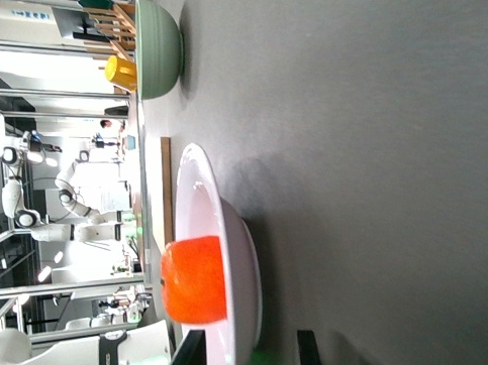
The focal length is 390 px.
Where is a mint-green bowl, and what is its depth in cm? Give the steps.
Position in the image: (159, 39)
Edges: (136, 48), (182, 48)
Size in the image = 182 − 136 = 46 px
Real size ≈ 6.1 cm
Depth = focal length × real size ÷ size in the image = 390 × 6.1 ÷ 46 = 51.7 cm
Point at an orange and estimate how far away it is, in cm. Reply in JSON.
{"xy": [193, 281], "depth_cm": 26.7}
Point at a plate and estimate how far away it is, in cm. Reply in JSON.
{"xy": [204, 214], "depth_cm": 34.2}
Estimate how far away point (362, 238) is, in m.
0.150
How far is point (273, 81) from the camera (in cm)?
22.8
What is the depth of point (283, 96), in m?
0.214
